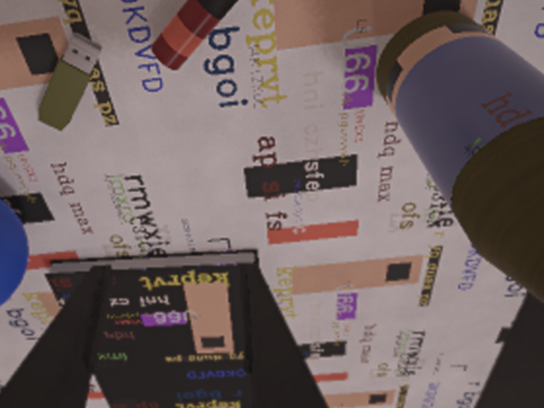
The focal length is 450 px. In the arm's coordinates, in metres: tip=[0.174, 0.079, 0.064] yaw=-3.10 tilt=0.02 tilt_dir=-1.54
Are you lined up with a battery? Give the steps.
Battery: pixel (207, 6)
Where the gripper would land: (193, 83)
Error right in the image: about 0.007 m
Error up in the image: about 0.037 m
Image right, in the arm's axes = (cos(yaw), sin(yaw)) = (cos(-3.10), sin(-3.10)) = (-0.999, -0.042)
Image up, in the arm's axes = (-sin(yaw), cos(yaw)) = (0.042, -0.999)
Move = error right * image right + error up * image up = 0.007 * (-0.999, -0.042) + 0.037 * (0.042, -0.999) = (-0.005, -0.037) m
New position = tip + move = (0.174, 0.079) + (-0.005, -0.037) = (0.169, 0.042) m
Length of the move = sqrt((-0.005)^2 + (-0.037)^2) = 0.037 m
Lined up (within 0.02 m)? 0.037 >= 0.02, so no
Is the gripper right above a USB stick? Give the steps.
USB stick: pixel (69, 82)
Where the gripper would land: (193, 83)
Error right in the image: about -0.052 m
Error up in the image: about 0.003 m
Image right, in the arm's axes = (cos(yaw), sin(yaw)) = (cos(-3.10), sin(-3.10)) = (-0.999, -0.042)
Image up, in the arm's axes = (-sin(yaw), cos(yaw)) = (0.042, -0.999)
Move = error right * image right + error up * image up = -0.052 * (-0.999, -0.042) + 0.003 * (0.042, -0.999) = (0.052, -0.001) m
New position = tip + move = (0.174, 0.079) + (0.052, -0.001) = (0.226, 0.078) m
Length of the move = sqrt(0.052^2 + (-0.001)^2) = 0.052 m
Lined up (within 0.02 m)? 0.052 >= 0.02, so no
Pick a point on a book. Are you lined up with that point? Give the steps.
Book: pixel (168, 330)
Where the gripper would land: (193, 83)
Error right in the image: about -0.022 m
Error up in the image: about -0.170 m
Image right, in the arm's axes = (cos(yaw), sin(yaw)) = (cos(-3.10), sin(-3.10)) = (-0.999, -0.042)
Image up, in the arm's axes = (-sin(yaw), cos(yaw)) = (0.042, -0.999)
Move = error right * image right + error up * image up = -0.022 * (-0.999, -0.042) + (-0.170) * (0.042, -0.999) = (0.015, 0.171) m
New position = tip + move = (0.174, 0.079) + (0.015, 0.171) = (0.189, 0.250) m
Length of the move = sqrt(0.015^2 + 0.171^2) = 0.172 m
Lined up (within 0.02 m)? 0.172 >= 0.02, so no
